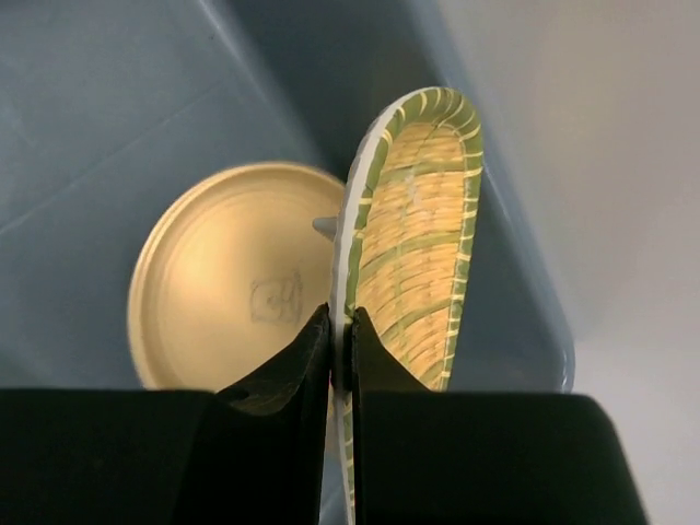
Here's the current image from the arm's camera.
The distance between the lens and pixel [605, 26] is 20.9 centimeters.
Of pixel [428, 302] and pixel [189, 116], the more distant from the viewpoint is pixel [189, 116].
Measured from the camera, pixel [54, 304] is 24.4 centimeters away.
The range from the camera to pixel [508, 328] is 37.9 centimeters.
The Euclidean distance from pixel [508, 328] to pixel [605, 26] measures 24.5 centimeters.
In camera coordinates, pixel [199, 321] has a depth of 29.2 centimeters.
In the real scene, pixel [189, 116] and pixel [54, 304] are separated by 14.6 centimeters, point to point.
